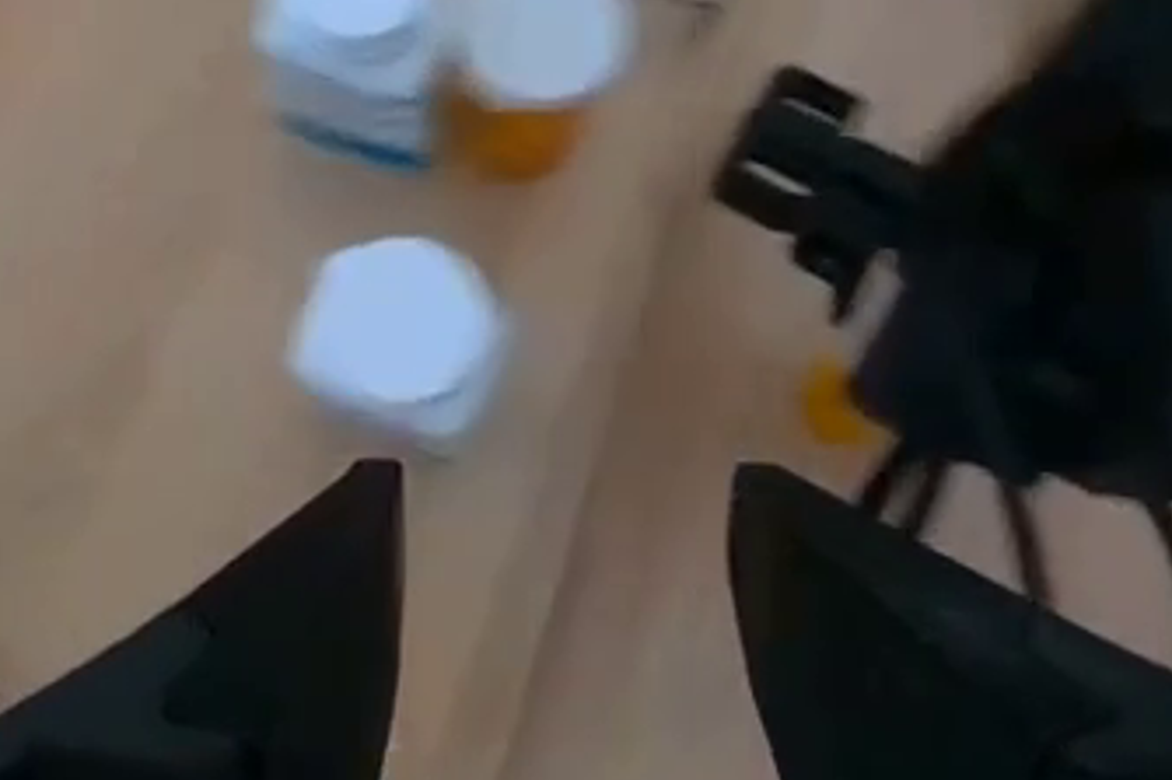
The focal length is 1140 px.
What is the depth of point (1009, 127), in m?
0.296
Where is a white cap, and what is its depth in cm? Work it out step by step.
Position in the image: (547, 22)
Opposite edges: (460, 26), (634, 26)
Apparent size = 634 − 460 = 174 px
Actual size ≈ 4.5 cm
Distance from the camera = focal length × actual size / apparent size = 1140 × 4.5 / 174 = 29.5 cm
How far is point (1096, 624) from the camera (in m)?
0.479
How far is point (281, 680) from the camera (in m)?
0.065
